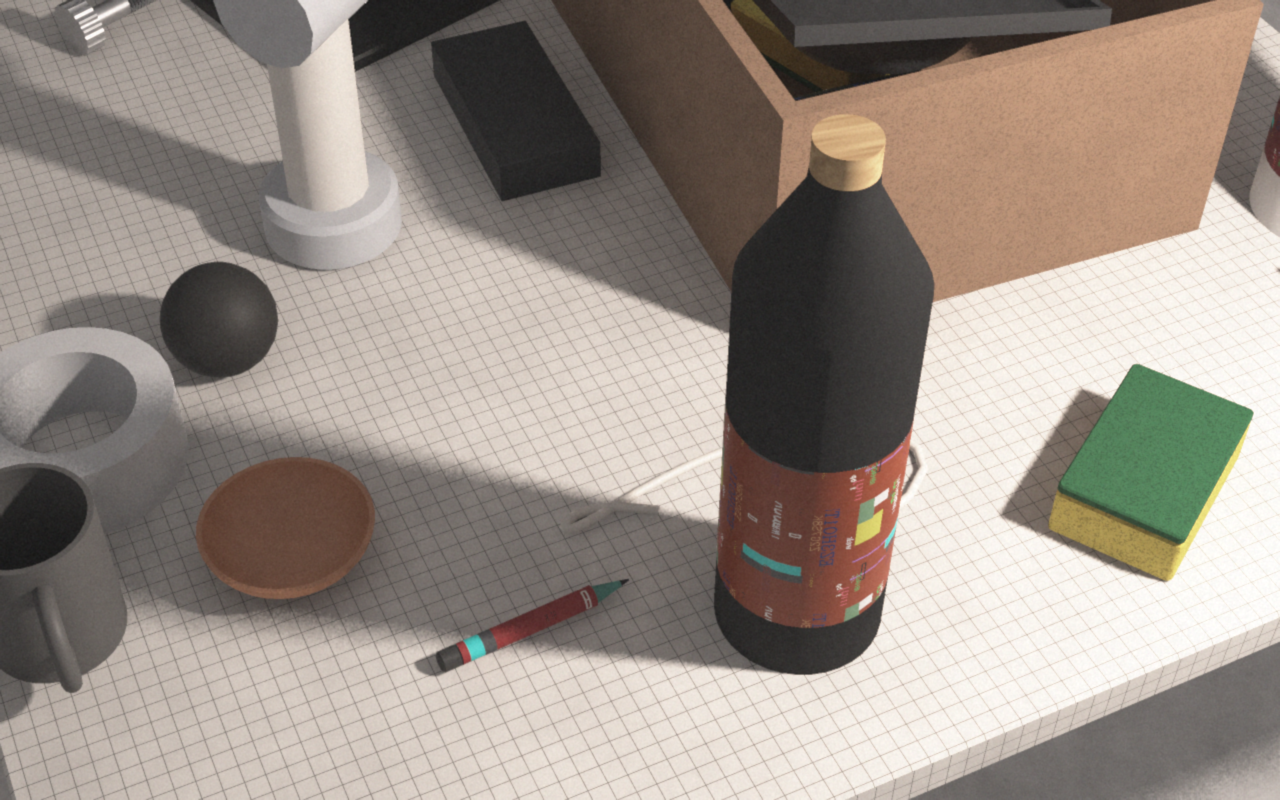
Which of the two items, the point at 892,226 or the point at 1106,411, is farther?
the point at 1106,411

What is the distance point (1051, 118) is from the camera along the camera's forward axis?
3.549 ft

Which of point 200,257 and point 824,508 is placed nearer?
point 824,508

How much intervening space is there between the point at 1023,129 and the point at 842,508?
316mm

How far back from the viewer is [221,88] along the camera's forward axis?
129.9 cm

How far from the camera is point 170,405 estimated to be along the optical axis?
40.41 inches

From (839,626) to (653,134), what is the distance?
413mm

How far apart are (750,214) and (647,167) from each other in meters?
0.169

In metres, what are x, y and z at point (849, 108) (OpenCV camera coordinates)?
(0.112, -0.156, 1.017)

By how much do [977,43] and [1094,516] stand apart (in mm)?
455

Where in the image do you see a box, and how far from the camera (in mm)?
(516, 110), 1236 mm

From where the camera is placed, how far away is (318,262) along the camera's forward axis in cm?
116.3

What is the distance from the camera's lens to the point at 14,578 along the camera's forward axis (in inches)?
35.33

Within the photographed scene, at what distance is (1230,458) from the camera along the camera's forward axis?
3.360 feet

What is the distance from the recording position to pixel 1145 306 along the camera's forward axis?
1.155 m

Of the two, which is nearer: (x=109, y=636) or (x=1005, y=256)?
(x=109, y=636)

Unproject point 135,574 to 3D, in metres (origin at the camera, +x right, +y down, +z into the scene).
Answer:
(-0.268, 0.093, 1.007)

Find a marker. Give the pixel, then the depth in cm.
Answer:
(524,625), 97.2 cm

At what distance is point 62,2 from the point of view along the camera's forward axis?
1.307 meters
